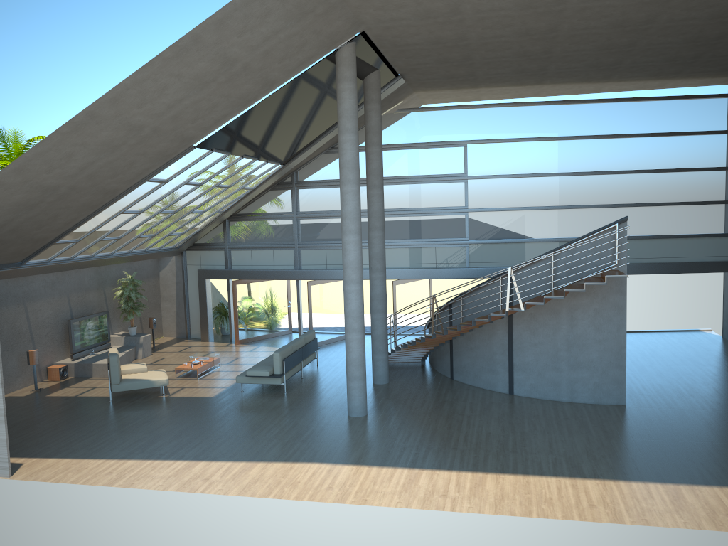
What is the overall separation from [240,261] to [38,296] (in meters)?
5.87

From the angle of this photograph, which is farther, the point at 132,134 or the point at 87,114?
the point at 132,134

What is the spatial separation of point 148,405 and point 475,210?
9801mm

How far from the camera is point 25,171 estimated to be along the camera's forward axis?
374 inches

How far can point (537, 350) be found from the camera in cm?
1267

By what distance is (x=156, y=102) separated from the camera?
964 centimetres

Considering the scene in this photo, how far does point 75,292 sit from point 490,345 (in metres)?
10.9

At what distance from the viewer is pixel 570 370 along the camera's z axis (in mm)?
12405

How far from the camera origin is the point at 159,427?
11.7 m

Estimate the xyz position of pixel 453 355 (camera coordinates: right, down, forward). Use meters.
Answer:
(2.05, 1.89, 14.36)

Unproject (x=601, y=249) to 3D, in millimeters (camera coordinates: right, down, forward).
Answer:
(4510, -440, 11992)

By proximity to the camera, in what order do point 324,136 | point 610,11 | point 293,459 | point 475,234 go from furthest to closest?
point 475,234, point 324,136, point 610,11, point 293,459

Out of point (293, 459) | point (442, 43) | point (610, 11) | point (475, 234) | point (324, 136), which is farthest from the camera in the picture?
point (475, 234)

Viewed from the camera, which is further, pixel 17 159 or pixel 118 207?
pixel 118 207

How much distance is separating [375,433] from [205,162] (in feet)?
21.9

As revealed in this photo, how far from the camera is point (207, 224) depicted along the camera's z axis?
18694 millimetres

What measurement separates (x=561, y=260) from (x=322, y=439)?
5.70 meters

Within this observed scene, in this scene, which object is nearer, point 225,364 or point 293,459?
point 293,459

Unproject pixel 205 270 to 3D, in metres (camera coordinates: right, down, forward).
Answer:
(-4.92, -0.08, 19.63)

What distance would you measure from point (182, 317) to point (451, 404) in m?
11.1

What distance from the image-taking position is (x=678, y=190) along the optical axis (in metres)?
17.1

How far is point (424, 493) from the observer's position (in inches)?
340

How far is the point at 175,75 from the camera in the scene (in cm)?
916
